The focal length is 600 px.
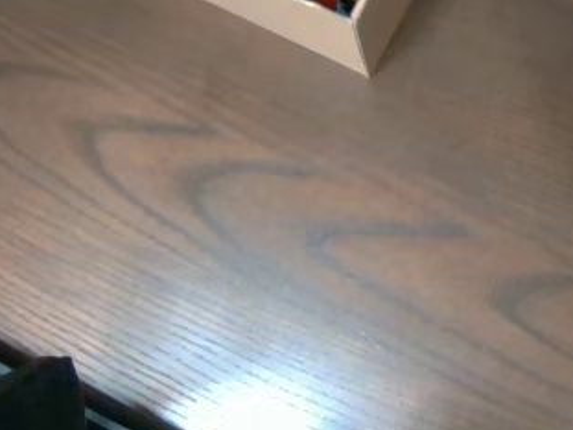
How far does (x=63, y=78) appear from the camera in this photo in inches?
18.94

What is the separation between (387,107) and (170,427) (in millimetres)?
268

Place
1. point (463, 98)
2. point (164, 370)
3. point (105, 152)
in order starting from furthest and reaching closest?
point (105, 152) → point (164, 370) → point (463, 98)

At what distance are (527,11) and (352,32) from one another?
15.1 centimetres

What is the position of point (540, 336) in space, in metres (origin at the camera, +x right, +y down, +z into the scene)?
(0.168, 0.080, 0.382)

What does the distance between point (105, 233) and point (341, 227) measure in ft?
0.573

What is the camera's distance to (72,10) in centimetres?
48.6

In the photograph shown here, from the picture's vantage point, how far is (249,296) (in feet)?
1.406

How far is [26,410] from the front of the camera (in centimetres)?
8.8

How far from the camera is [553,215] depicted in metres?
0.388

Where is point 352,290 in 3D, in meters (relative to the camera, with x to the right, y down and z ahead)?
(0.047, 0.051, 0.413)

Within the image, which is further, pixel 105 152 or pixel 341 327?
pixel 105 152

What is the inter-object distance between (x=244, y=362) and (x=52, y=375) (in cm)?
33.8

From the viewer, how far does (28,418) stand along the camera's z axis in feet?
0.292

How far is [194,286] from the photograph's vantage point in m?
0.438

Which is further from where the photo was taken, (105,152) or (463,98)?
(105,152)

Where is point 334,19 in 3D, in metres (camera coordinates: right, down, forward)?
(0.028, -0.114, 0.342)

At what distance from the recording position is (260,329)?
424 mm

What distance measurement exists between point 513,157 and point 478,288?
3.68 inches

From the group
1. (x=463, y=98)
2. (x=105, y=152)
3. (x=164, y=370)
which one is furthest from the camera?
(x=105, y=152)

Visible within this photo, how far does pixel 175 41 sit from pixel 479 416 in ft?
1.137

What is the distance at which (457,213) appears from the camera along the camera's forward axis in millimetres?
402

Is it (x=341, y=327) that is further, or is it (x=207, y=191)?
(x=207, y=191)
